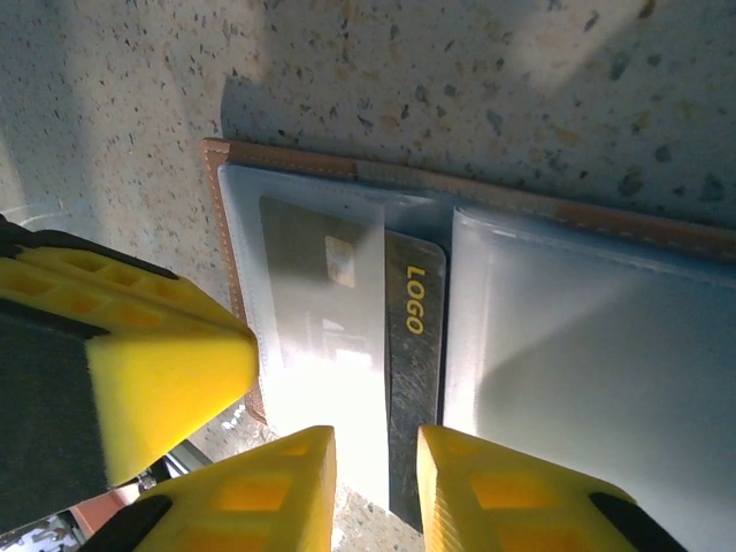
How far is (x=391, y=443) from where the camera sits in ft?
0.374

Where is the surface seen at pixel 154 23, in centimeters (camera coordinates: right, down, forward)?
(-6.2, -7.4, 12.8)

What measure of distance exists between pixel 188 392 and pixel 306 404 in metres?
0.040

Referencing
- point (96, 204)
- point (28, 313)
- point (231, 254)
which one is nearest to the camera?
point (28, 313)

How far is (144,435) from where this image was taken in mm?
98

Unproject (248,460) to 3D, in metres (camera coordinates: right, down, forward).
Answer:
(-0.020, 0.030, 0.074)

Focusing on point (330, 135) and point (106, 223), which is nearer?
point (330, 135)

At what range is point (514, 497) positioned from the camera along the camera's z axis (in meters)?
0.071

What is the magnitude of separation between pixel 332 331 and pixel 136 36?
0.362ft

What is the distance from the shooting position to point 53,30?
0.570 ft

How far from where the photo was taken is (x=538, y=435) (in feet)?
0.271

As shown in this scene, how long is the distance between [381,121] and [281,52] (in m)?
0.031

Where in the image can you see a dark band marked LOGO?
(414, 367)

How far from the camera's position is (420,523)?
120mm

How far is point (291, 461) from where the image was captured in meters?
0.074

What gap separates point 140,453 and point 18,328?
36 millimetres

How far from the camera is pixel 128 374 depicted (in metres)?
0.092

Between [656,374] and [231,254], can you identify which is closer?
[656,374]
